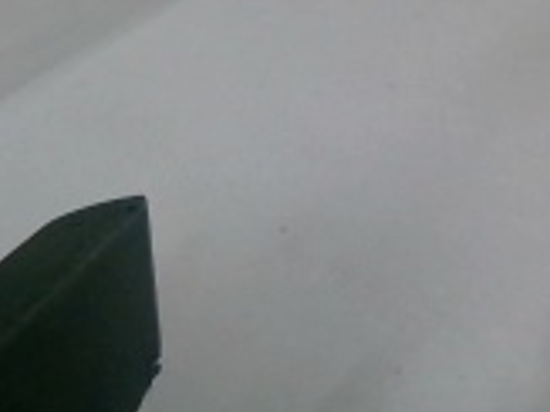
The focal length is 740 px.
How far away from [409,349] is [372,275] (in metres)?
0.018

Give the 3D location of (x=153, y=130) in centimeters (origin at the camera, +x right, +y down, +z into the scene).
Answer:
(-2.7, -1.8, 17.6)

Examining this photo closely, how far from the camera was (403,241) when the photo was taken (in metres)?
0.153

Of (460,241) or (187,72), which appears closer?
(460,241)

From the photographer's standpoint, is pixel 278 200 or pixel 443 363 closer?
pixel 443 363

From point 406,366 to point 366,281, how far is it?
0.065ft

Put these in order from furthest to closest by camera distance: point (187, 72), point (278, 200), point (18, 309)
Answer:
point (187, 72)
point (278, 200)
point (18, 309)

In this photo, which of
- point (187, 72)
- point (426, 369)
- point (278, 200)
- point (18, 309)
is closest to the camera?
point (18, 309)

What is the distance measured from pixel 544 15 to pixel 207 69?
9.6cm

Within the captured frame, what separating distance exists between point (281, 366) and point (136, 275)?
5.5 cm

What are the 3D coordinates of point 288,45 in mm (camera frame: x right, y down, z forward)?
(4, -42, 193)

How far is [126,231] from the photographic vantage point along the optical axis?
0.087m

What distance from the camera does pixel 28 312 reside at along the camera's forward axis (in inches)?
2.81

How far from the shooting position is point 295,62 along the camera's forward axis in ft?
0.621

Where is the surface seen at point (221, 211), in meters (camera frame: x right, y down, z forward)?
(-0.011, 0.001, 0.161)

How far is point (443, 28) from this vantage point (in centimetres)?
19.6

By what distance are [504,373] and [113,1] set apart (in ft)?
0.468

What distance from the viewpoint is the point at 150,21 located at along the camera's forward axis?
201 millimetres

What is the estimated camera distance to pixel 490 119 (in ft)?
0.572

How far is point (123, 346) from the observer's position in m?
0.088

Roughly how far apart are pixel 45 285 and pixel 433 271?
0.091 m

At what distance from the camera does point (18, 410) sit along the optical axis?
6.9 cm

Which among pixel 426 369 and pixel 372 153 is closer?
pixel 426 369
